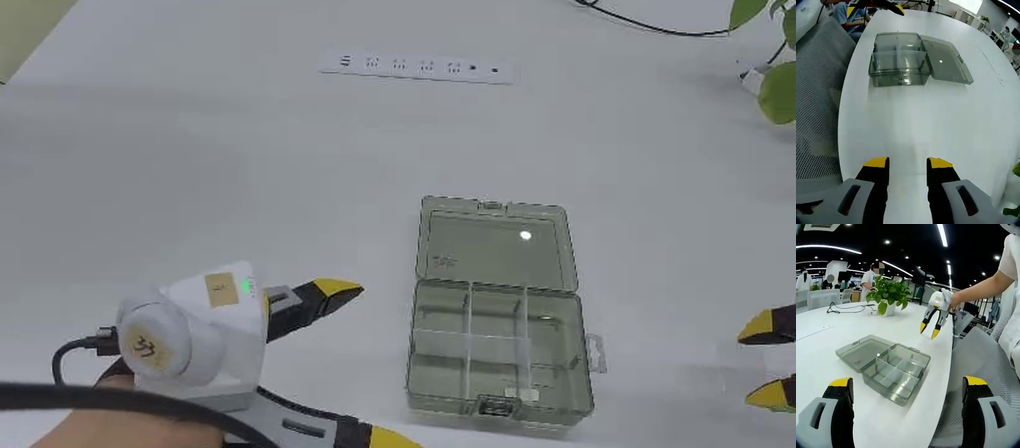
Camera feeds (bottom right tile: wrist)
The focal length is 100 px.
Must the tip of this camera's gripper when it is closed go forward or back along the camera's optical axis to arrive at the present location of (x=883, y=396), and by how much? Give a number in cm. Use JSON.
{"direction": "forward", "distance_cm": 6.3}

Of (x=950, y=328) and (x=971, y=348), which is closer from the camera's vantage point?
(x=971, y=348)

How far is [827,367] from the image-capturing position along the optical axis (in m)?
0.20

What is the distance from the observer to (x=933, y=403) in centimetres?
18.3

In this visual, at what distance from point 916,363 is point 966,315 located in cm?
151.0

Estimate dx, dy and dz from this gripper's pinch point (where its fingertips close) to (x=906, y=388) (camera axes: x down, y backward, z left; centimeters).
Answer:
(6.8, -9.6, 0.7)

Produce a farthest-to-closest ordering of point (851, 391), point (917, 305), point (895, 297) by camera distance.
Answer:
point (917, 305)
point (895, 297)
point (851, 391)

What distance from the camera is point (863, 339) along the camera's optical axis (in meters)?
0.32

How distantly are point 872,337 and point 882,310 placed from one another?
0.37 meters

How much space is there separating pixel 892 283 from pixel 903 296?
0.436 ft

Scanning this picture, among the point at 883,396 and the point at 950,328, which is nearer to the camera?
the point at 883,396

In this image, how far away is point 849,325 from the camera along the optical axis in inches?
18.04

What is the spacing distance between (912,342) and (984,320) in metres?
3.23

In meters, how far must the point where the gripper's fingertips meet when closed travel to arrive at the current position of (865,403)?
0.12

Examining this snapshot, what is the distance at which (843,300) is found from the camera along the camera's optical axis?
221.0cm

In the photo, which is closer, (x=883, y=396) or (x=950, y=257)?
(x=883, y=396)

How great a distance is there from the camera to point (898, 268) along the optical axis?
4.51 m

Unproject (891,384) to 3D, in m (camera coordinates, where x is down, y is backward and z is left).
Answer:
(0.117, -0.215, 0.041)

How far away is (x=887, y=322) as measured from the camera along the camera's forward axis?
60.9 centimetres

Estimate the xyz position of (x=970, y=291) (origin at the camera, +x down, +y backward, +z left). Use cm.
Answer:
(-18.9, -32.1, -26.6)

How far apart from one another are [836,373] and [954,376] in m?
0.35

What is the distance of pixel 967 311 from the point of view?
9.769 feet

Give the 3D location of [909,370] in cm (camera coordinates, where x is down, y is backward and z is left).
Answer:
(10.0, -27.0, -0.4)

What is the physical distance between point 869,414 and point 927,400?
0.429 ft

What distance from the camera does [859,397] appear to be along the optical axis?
0.523 ft

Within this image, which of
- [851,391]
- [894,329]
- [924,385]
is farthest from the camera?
[894,329]

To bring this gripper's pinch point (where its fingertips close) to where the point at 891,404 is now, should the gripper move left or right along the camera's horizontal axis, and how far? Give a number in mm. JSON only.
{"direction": "left", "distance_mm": 35}
